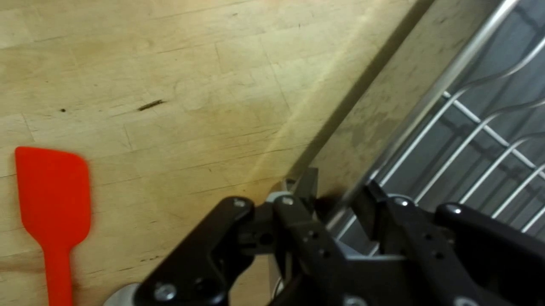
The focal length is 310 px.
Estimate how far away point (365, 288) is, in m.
0.08
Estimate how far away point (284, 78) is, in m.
0.25
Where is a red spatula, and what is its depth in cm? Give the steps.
Location: (51, 213)
Endpoints: (24, 227), (91, 223)
Size in pixels = √((91 - 24)² + (227 - 223)²) = 67 px
True size ≈ 5.4 cm
Distance = focal length × true size / size in pixels = 310 × 5.4 / 67 = 25.0 cm
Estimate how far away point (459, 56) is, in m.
0.14
